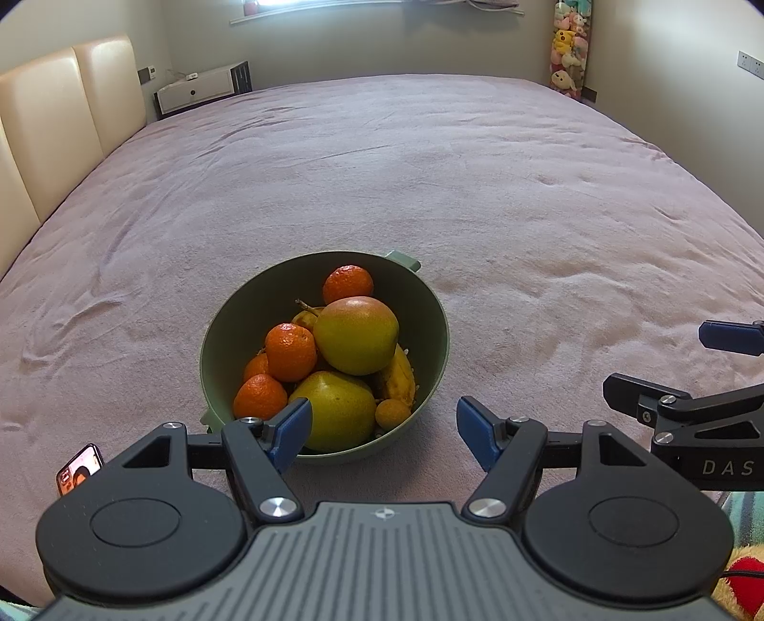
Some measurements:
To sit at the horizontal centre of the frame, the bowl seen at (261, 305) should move right.
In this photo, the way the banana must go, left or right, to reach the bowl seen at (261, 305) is left.
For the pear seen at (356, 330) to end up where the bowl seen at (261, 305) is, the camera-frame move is 9 cm left, 2 cm up and 5 cm forward.
